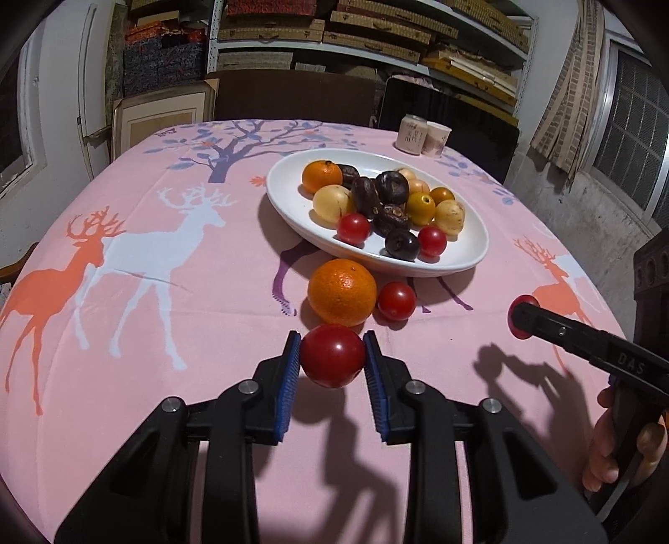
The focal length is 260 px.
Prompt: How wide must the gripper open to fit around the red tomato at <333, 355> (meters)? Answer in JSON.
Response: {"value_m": 0.029}

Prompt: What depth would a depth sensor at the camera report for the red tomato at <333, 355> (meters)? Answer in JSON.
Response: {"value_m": 0.106}

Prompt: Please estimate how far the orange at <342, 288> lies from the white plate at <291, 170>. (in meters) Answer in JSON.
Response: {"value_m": 0.199}

